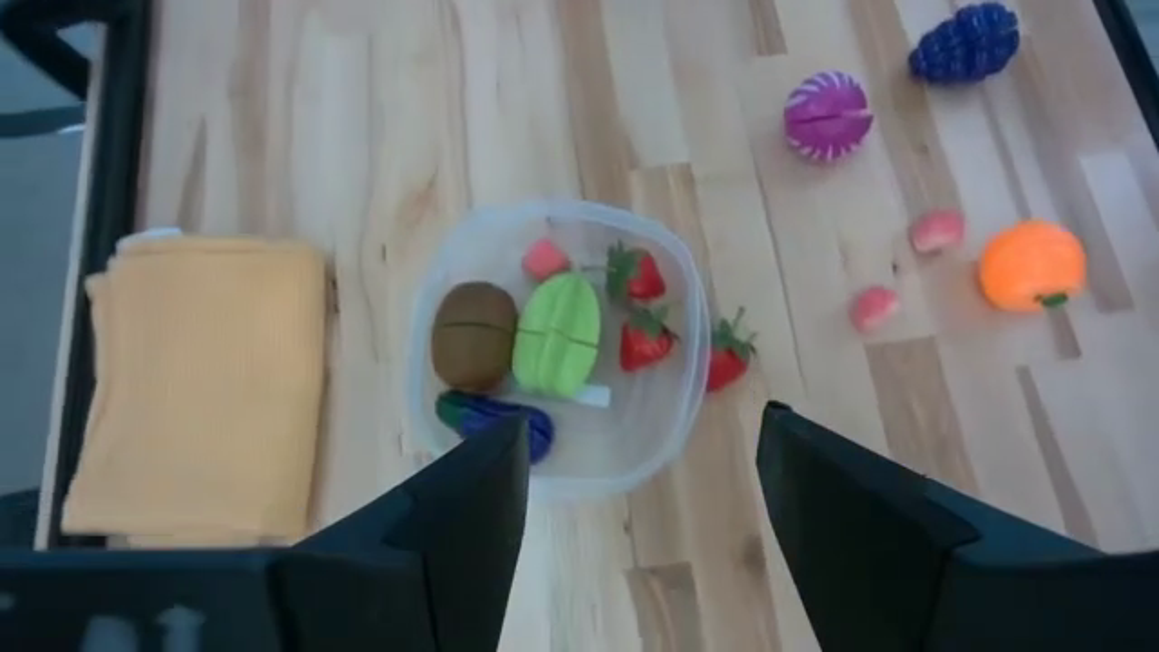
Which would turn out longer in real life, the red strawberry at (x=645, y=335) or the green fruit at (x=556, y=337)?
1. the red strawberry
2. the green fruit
2. the green fruit
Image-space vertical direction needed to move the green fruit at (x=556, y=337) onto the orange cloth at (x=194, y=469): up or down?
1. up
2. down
2. down
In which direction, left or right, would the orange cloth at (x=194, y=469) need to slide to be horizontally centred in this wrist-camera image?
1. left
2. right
2. right
